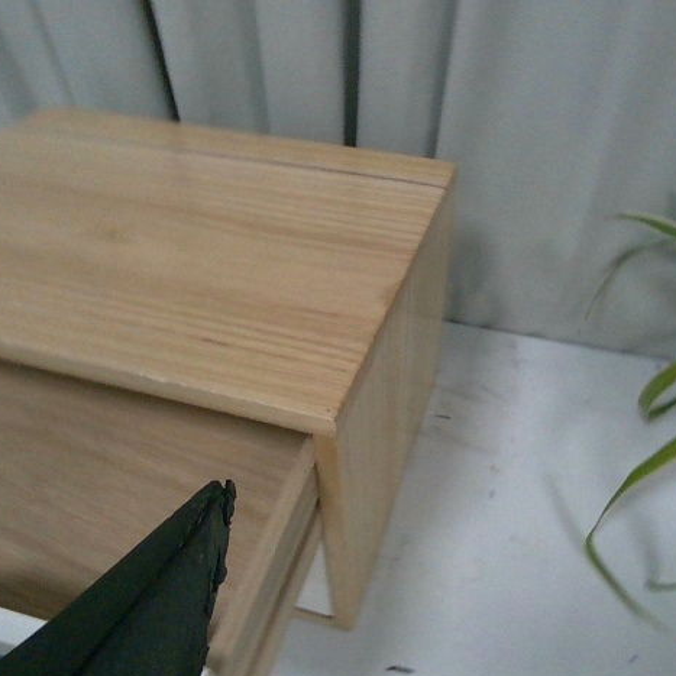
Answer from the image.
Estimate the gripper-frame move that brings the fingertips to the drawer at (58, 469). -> Left by 19.3 centimeters, down by 14.1 centimeters, forward by 16.3 centimeters
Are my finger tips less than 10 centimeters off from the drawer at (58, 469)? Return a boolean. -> False
